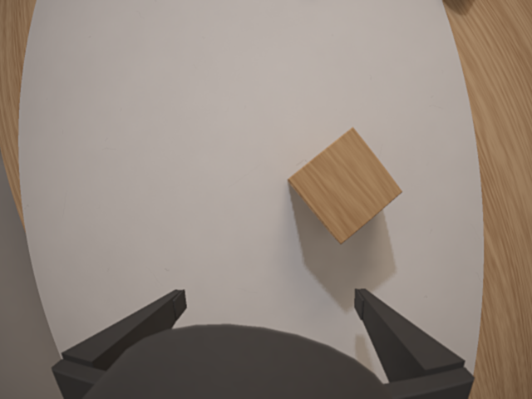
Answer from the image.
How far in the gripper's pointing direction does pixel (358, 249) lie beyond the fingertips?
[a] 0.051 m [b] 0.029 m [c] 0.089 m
[b] 0.029 m
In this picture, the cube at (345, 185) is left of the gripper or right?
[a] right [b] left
[a] right
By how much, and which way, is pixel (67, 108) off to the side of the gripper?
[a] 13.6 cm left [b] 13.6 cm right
[a] 13.6 cm left
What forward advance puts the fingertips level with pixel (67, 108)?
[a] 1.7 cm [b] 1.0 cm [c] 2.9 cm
[c] 2.9 cm
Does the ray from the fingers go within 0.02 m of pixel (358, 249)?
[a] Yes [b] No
[b] No
